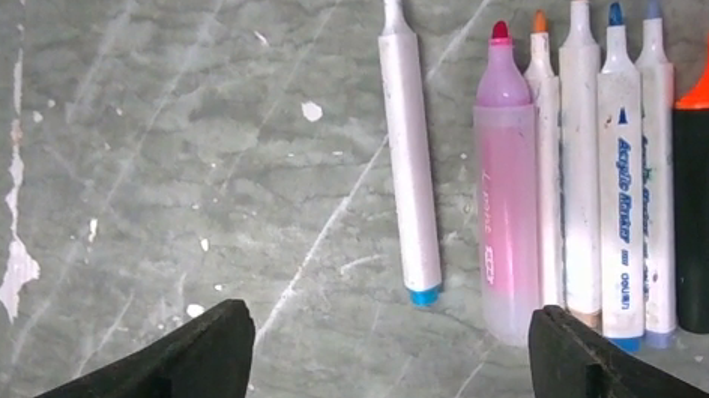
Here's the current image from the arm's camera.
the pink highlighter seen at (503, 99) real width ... 0.7 in.
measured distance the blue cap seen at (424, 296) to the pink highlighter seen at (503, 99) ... 2.9 in.
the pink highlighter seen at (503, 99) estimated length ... 4.1 in.
